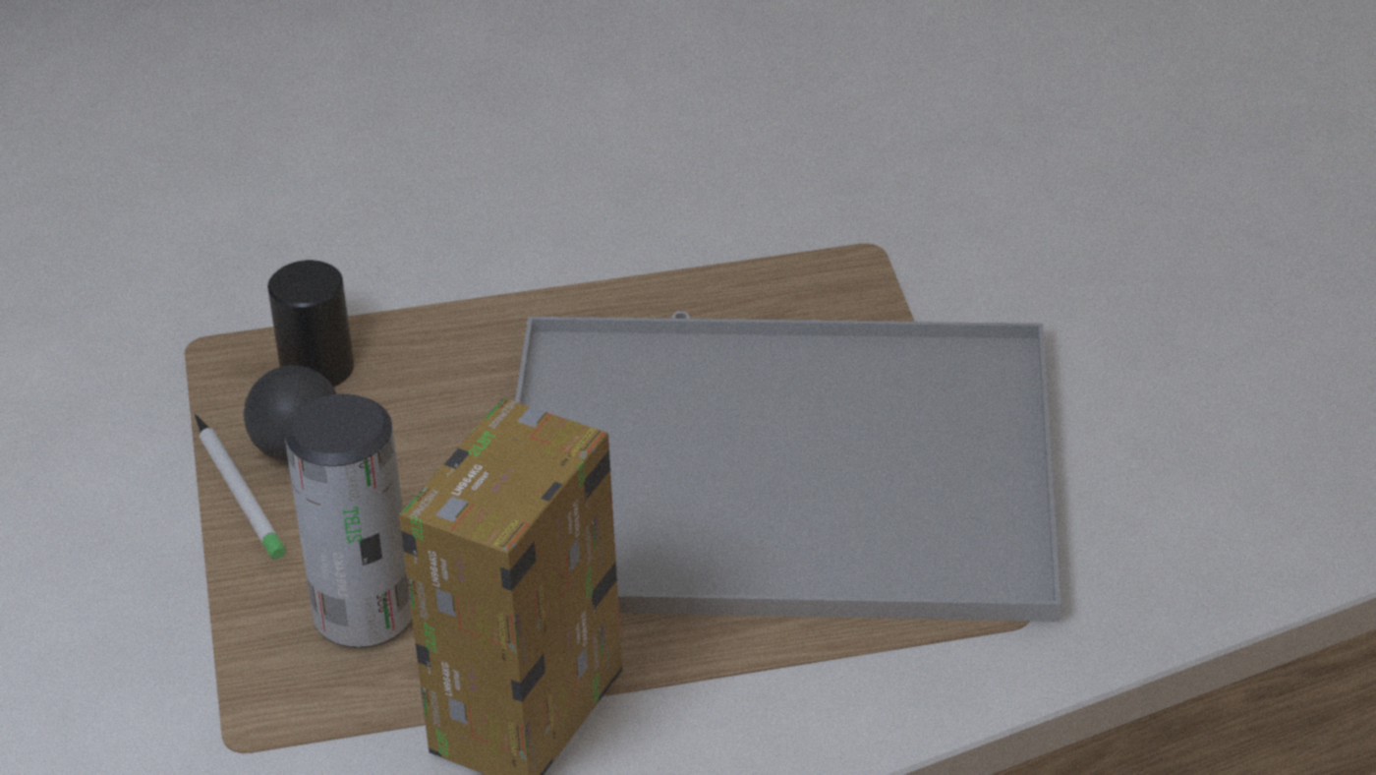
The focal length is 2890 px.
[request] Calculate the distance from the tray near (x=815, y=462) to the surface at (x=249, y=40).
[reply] ~0.57 m.
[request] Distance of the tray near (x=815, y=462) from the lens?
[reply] ~1.59 m.
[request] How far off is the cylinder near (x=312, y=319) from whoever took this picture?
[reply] ~1.61 m.
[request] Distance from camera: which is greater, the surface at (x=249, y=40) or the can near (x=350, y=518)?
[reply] The surface at (x=249, y=40).
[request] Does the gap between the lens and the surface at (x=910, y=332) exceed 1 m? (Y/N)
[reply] Y.
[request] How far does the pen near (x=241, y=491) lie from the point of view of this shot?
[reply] ~1.57 m.
